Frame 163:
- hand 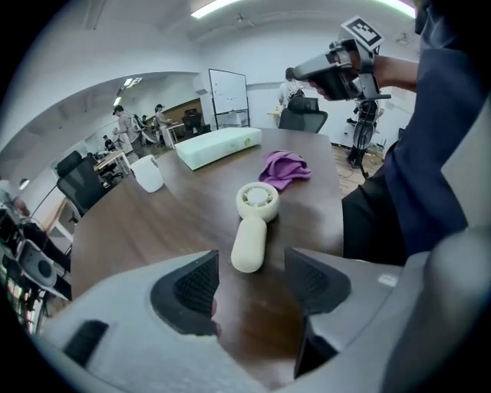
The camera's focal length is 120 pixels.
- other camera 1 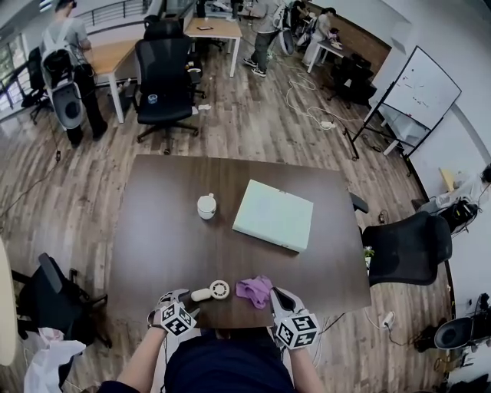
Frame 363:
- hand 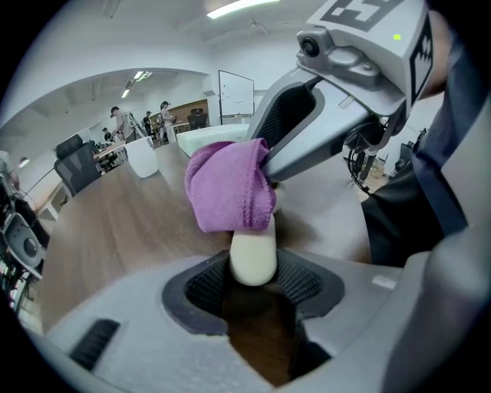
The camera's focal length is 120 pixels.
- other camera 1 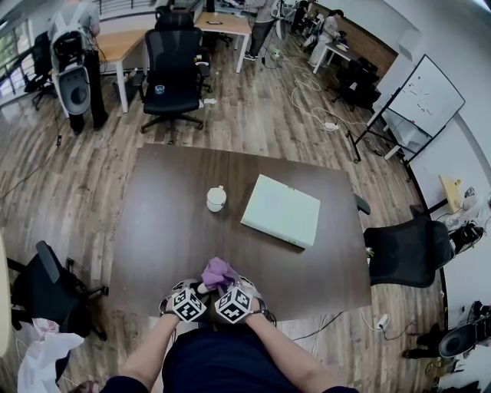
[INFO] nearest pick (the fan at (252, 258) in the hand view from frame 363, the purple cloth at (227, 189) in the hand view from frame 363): The fan
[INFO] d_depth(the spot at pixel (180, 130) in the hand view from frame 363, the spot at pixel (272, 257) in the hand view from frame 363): 349 cm
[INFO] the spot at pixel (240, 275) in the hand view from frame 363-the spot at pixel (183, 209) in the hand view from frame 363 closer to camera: The spot at pixel (240, 275) in the hand view from frame 363
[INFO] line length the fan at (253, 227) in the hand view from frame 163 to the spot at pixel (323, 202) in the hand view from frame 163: 16 cm
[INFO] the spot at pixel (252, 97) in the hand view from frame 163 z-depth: 253 cm
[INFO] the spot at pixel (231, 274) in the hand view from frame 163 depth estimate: 13 cm
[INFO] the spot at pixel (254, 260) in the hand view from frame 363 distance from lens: 6 cm
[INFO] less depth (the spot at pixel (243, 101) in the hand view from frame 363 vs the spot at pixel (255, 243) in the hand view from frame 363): The spot at pixel (255, 243) in the hand view from frame 363
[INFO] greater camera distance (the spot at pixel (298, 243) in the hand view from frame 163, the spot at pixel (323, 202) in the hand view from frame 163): The spot at pixel (323, 202) in the hand view from frame 163
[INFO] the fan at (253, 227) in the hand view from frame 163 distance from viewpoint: 15 cm
